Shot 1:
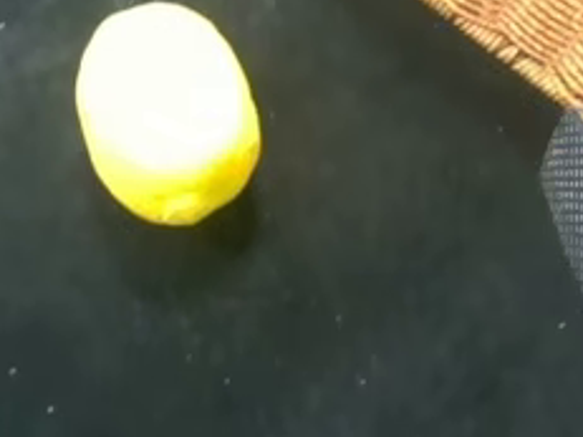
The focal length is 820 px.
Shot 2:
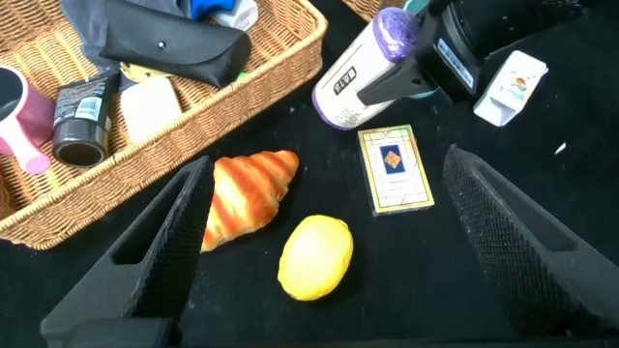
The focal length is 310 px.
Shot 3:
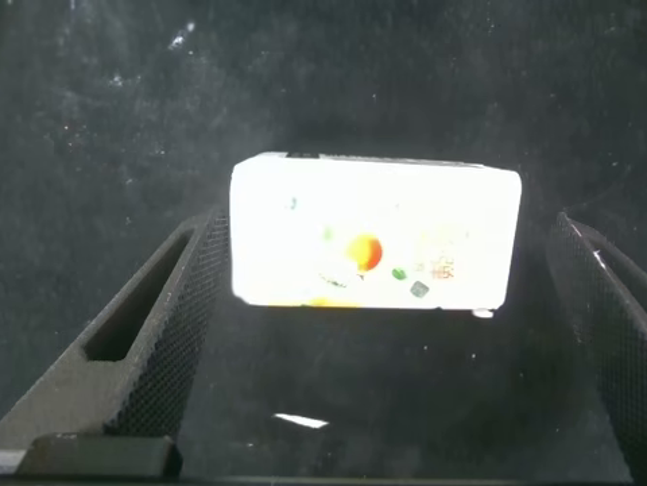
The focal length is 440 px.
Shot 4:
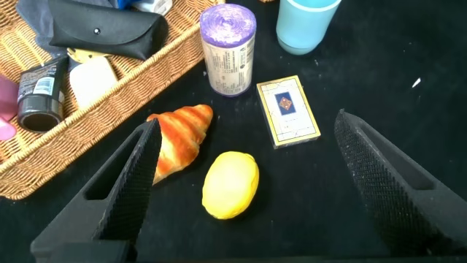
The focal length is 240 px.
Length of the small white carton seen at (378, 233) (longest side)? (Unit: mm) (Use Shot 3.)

79 mm, roughly.

